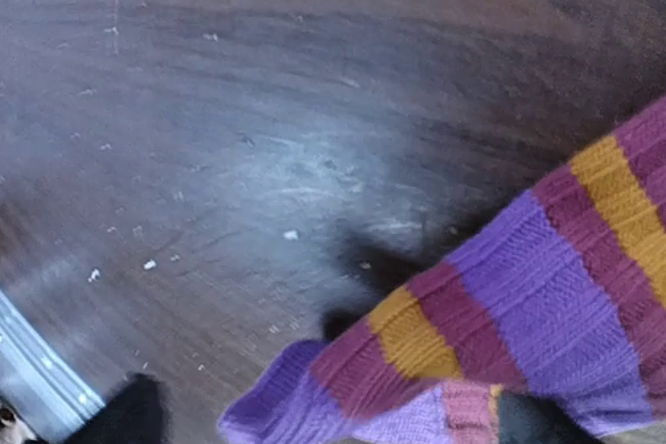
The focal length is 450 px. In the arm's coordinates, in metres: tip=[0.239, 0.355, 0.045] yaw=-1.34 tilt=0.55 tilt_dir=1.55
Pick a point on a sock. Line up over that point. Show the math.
Sock: at (591, 300)
Spot straight below the gripper: (327, 402)
Error right in the picture ≈ 0.048 m
Error up in the picture ≈ 0.034 m
Picture right, in the arm's axes = (cos(yaw), sin(yaw)) = (cos(-1.34), sin(-1.34)) = (0.229, -0.973)
Picture up, in the arm's axes = (-sin(yaw), cos(yaw)) = (0.973, 0.229)
Move = error right × picture right + error up × picture up = 0.048 × (0.229, -0.973) + 0.034 × (0.973, 0.229) = (0.044, -0.039) m
Goal = tip + move = (0.239, 0.355) + (0.044, -0.039) = (0.283, 0.316) m
Length of the move = √(0.044² + (-0.039)²) = 0.059 m
Lined up before moving (within 0.02 m)? 0.059 ≥ 0.02, so no
